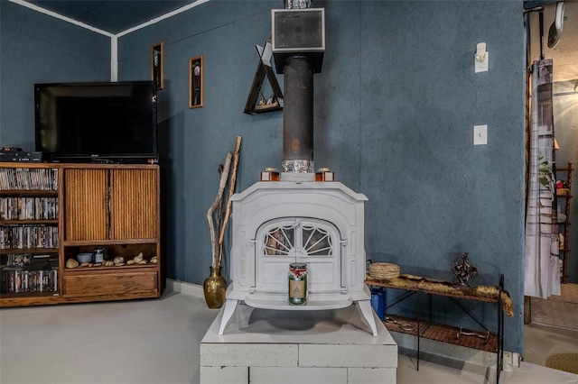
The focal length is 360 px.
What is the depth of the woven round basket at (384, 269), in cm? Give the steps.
Endpoints: (368, 270), (400, 270)
Physical span: about 19.4 cm
Span in pixels = 400 - 368 = 32 px
Depth = focal length * physical span / span in pixels = 360 * 19.4 / 32 = 218.2 cm
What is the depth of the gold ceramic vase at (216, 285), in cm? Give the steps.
Endpoints: (215, 267), (215, 309)
Physical span: about 34.5 cm
Span in pixels = 309 - 267 = 42 px
Depth = focal length * physical span / span in pixels = 360 * 34.5 / 42 = 295.7 cm
